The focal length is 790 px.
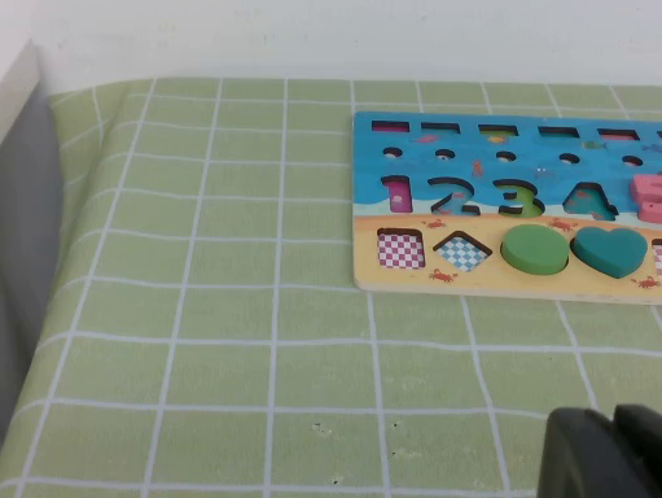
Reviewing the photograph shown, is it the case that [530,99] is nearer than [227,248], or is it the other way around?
[227,248]

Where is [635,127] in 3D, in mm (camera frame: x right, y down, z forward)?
(212, -85, 564)

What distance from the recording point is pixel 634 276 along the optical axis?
42.6cm

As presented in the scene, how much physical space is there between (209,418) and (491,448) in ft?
0.396

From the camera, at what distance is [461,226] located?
1.490 ft

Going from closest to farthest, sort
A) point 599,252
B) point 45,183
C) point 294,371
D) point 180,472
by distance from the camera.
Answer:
point 180,472
point 294,371
point 599,252
point 45,183

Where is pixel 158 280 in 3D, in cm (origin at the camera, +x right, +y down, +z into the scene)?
(-9.0, 1.7, 40.7)

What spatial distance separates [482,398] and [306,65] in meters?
0.339

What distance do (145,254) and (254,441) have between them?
140 mm

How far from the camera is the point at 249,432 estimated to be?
334 millimetres

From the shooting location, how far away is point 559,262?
424 millimetres

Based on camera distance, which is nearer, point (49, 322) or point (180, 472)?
point (180, 472)

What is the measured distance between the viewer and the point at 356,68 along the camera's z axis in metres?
0.613

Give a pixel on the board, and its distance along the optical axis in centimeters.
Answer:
[538, 205], 48.1 centimeters

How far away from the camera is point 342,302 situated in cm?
40.2

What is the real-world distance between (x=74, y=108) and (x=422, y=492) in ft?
1.389

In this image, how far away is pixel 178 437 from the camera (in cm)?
32.9

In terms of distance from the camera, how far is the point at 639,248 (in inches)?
17.13
